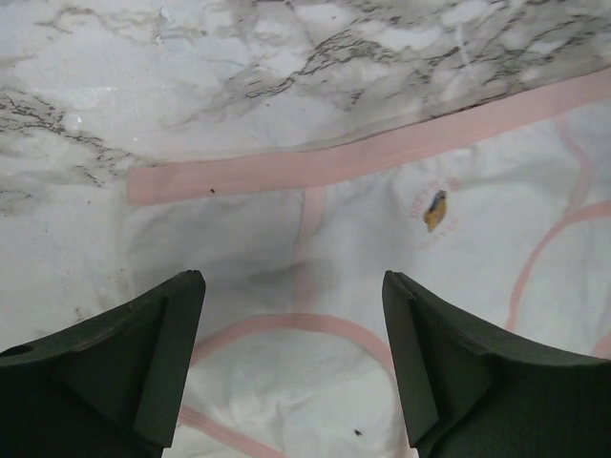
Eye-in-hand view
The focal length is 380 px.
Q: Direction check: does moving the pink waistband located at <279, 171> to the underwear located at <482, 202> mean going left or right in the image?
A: Right
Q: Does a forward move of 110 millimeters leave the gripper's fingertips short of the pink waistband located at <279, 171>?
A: No
